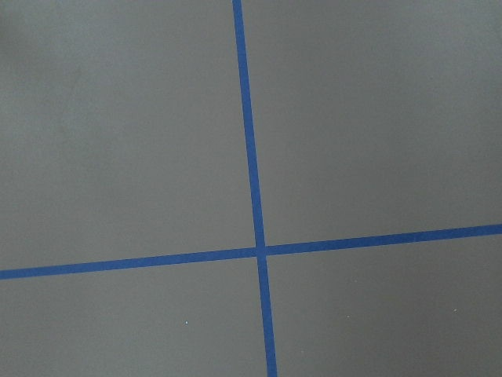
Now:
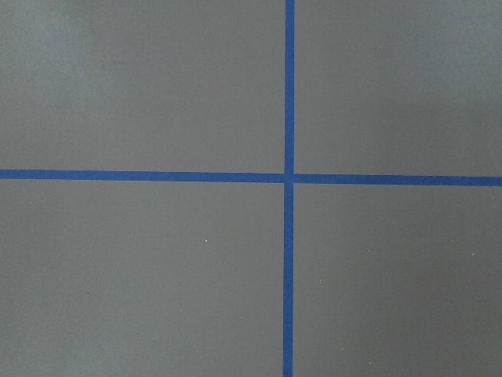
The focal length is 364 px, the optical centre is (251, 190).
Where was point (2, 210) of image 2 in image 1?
out of view
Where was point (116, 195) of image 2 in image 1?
[98, 285]
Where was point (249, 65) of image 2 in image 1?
[210, 145]
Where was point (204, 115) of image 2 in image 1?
[173, 199]
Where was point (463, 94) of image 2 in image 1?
[425, 149]
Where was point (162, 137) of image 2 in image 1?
[136, 225]
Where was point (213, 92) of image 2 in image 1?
[180, 175]
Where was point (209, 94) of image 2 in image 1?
[176, 178]
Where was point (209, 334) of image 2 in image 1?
out of view
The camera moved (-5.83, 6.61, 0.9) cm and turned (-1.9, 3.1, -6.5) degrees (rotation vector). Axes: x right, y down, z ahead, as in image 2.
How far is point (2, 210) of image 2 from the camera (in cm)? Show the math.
Match in image 1: out of view, so can't triangulate
Depth by eye: about 38.9 cm
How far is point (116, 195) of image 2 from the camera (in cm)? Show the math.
Match in image 1: (98, 285)
Lens distortion: small
Without the rotation = (98, 285) rotated by (1.9, -3.1, 6.5) degrees = (66, 255)
Parallax in y = 255 - 195 = 60 px
Pixels from centre = 255 - 190 = 65 px
Depth = (focal length * move down - pixels from centre * move ahead) / parallax = (364 * 6.61 - 65 * 0.9) / 60 = (2406.04 - 58.5) / 60 = 2347.54 / 60 = 39.1 cm
